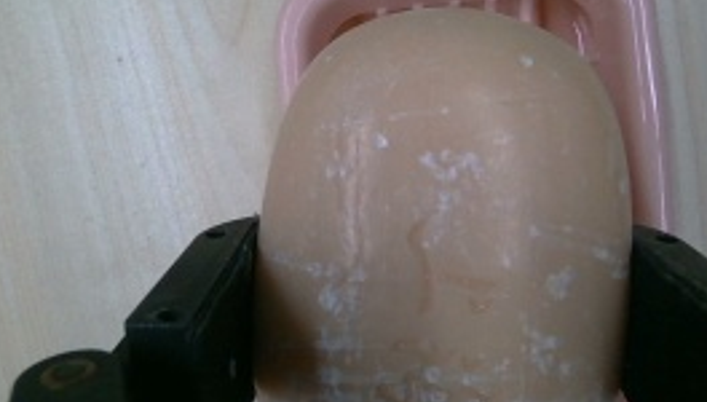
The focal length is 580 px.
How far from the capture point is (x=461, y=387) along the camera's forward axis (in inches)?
2.56

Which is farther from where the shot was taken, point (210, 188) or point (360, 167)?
point (210, 188)

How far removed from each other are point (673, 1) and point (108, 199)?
0.542ft

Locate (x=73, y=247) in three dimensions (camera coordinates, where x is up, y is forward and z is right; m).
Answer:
(-0.014, 0.170, -0.081)

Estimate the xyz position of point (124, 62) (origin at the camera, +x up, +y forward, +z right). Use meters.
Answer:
(0.039, 0.166, -0.064)

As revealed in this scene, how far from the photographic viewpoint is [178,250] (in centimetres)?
16.7

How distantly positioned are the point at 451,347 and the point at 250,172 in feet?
0.361

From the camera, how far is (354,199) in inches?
2.69

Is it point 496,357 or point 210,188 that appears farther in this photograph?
point 210,188

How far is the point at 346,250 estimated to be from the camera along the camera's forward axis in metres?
0.069

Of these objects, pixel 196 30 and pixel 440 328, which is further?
pixel 196 30

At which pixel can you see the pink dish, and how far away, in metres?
(636,41), 0.123 metres

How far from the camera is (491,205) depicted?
64 millimetres

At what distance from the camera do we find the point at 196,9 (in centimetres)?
16.4

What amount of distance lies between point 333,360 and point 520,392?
0.87 inches

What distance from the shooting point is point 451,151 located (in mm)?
65

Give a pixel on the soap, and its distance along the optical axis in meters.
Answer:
(445, 266), 0.065 meters

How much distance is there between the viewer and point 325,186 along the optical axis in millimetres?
70
